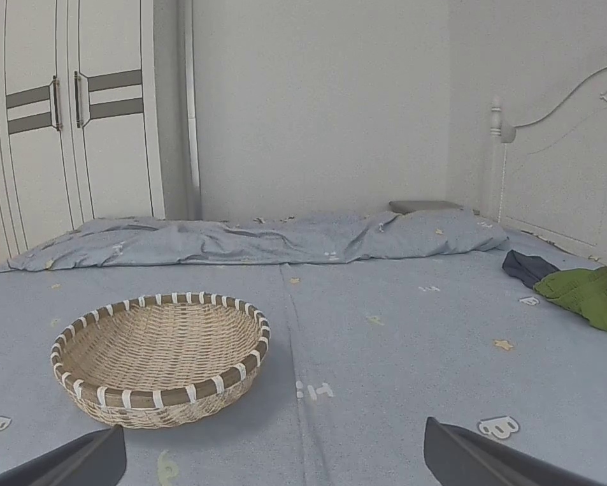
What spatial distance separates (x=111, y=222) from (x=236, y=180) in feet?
2.80

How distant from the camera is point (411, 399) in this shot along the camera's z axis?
0.37m

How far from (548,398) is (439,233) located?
690 millimetres

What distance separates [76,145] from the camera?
1.20 meters

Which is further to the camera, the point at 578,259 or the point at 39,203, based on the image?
the point at 39,203

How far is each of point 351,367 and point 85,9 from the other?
5.373 ft

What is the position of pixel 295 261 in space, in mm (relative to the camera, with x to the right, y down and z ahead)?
(-22, 48, 878)

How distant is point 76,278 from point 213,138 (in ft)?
4.05

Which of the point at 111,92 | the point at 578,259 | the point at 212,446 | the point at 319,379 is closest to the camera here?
the point at 212,446

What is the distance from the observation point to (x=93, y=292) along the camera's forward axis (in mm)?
666

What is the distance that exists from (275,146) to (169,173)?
25.37 inches

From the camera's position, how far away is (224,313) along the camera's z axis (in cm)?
48.9

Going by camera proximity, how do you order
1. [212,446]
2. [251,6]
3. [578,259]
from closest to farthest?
[212,446] < [578,259] < [251,6]

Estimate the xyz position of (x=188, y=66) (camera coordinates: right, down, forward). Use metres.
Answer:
(-0.608, -0.971, 1.630)

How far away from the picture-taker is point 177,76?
5.330 feet

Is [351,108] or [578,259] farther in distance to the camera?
[351,108]

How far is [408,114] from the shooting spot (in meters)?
1.91

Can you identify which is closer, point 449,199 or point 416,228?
point 416,228

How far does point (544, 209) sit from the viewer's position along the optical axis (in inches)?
46.59

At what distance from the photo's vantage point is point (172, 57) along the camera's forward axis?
1.50 m

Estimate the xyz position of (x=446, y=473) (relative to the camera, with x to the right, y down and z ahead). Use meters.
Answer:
(0.042, 0.064, 0.078)

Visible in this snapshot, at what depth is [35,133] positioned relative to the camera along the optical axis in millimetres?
1145

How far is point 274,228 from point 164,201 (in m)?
0.56
